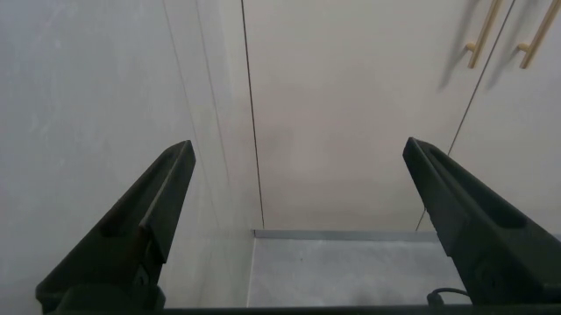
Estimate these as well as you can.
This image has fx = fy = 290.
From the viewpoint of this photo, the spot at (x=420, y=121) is 52.7 centimeters away.
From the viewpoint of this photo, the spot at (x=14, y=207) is 10.9 centimeters away.
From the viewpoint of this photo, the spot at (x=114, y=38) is 16.6 centimeters away.
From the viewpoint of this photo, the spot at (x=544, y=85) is 48.1 centimeters away.
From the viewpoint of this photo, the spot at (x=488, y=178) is 61.5 centimeters away.
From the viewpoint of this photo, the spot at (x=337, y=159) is 58.3 centimeters away.
